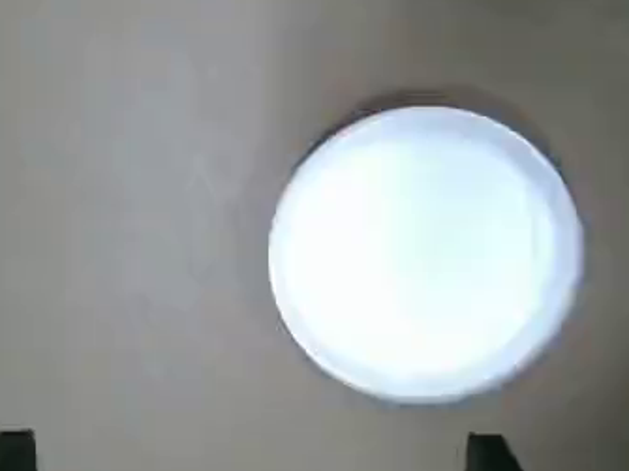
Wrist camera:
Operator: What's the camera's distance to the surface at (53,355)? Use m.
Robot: It's 0.489 metres away.
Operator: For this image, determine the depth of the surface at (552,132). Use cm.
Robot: That's 44.6 centimetres.
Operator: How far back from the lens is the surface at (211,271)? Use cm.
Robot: Approximately 47.3 centimetres.
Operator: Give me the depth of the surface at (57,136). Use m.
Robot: Its depth is about 0.444 metres.
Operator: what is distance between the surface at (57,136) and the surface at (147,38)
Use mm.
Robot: Best guess: 84 millimetres.
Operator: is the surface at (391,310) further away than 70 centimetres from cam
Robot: no
